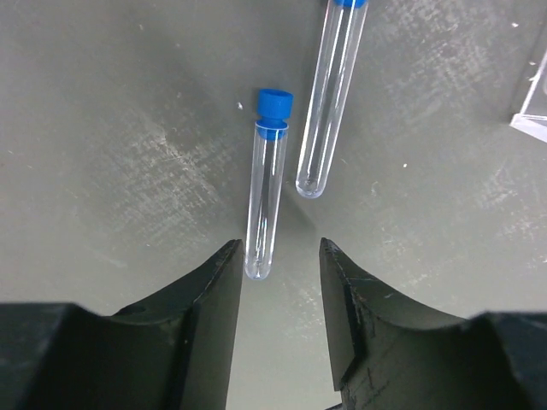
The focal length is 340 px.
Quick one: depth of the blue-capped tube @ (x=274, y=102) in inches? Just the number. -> 4.7
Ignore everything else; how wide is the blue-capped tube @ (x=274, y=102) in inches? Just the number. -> 0.5
